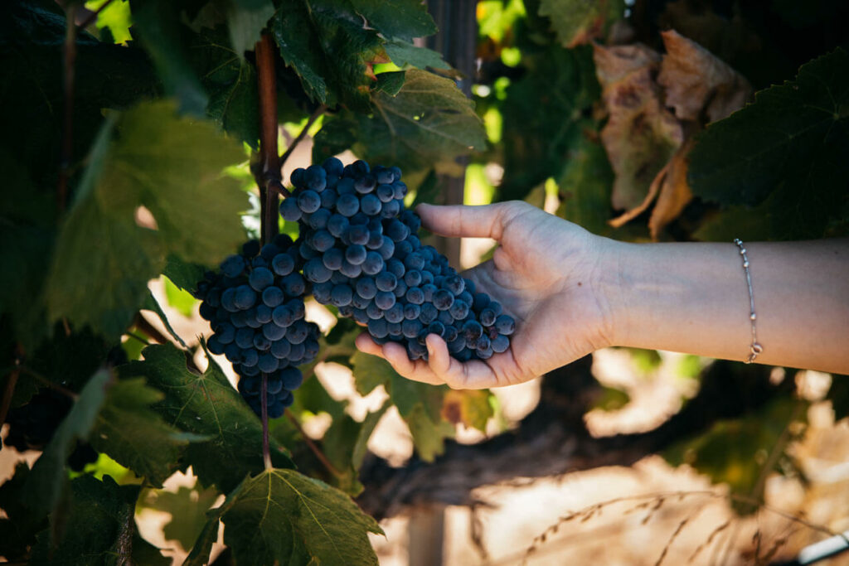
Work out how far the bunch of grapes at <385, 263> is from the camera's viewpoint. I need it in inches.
15.4 in.
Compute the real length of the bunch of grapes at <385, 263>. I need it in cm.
14.3 cm.
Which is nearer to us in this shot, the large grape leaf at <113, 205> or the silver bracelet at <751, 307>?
The large grape leaf.
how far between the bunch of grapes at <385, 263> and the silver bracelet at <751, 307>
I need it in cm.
23.0 cm.
